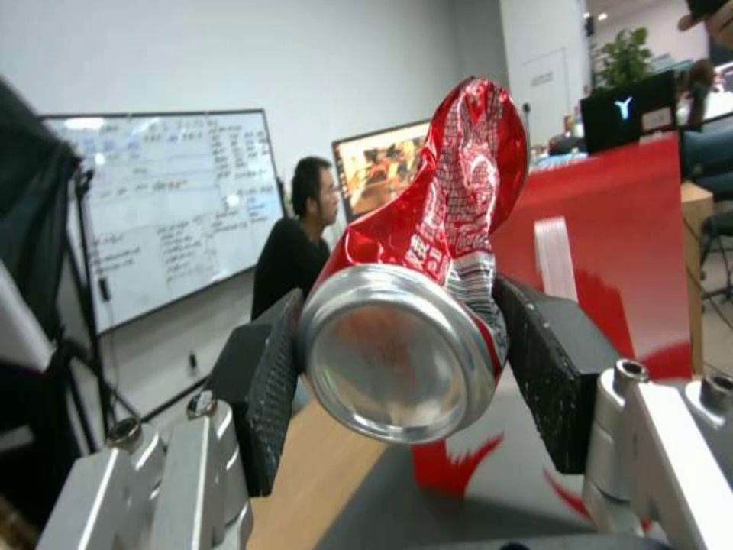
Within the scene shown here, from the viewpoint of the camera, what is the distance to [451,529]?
0.430 metres

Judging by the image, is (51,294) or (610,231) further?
(51,294)

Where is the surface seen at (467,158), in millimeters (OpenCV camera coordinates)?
(35, -32, 129)

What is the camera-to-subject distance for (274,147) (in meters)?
3.009

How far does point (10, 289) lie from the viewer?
785mm

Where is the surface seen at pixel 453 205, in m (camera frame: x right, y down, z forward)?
(0.029, -0.019, 0.123)

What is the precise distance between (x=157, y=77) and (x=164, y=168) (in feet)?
1.544

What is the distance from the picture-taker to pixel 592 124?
1.684 m

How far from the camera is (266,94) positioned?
2967 millimetres

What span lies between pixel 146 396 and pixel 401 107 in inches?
139.63

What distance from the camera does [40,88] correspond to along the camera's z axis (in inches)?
73.83

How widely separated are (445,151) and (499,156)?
2.2 centimetres

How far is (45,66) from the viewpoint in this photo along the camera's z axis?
1.895 metres

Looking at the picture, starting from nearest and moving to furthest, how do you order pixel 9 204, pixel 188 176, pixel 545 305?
pixel 545 305, pixel 9 204, pixel 188 176

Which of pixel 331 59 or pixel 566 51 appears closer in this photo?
pixel 331 59

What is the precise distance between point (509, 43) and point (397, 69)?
6.637ft

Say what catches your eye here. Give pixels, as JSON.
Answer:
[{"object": "crushed red can", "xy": [424, 289]}]

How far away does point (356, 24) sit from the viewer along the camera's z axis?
12.743 ft
